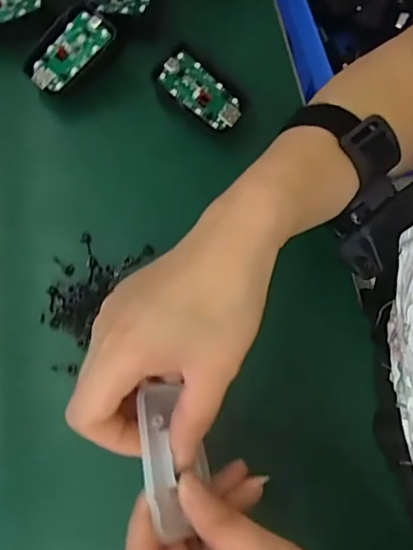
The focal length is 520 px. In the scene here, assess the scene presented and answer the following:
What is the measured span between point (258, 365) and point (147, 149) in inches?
7.07

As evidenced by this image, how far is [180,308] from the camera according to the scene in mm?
231

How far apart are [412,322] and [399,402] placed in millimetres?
92

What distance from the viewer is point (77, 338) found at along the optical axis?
349 millimetres

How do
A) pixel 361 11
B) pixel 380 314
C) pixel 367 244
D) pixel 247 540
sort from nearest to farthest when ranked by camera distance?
pixel 247 540 < pixel 367 244 < pixel 380 314 < pixel 361 11

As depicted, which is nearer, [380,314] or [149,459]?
[149,459]

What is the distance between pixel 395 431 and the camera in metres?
0.319

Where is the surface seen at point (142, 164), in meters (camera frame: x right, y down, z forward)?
(-0.048, -0.084, 0.388)

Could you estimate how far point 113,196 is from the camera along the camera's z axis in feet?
1.240

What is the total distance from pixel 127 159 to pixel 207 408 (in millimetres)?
210

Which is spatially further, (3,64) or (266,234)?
(3,64)

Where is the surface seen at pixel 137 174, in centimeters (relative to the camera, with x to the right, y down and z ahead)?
(-5.2, -7.6, 38.5)

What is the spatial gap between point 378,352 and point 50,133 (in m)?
0.279

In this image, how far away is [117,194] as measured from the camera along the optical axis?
1.244 ft

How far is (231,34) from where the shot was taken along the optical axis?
17.06 inches

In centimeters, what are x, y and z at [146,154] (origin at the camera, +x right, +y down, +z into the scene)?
(-4.6, -9.2, 39.0)

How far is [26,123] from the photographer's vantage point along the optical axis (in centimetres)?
39.7

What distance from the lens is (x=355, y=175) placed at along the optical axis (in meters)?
0.277

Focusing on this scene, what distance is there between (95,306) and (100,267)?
2.7 centimetres

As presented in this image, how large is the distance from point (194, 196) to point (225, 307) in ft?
0.553

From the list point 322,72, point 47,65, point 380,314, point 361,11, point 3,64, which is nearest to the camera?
point 380,314

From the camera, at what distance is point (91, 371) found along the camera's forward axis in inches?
9.33

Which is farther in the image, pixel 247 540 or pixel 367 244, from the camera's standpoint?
pixel 367 244
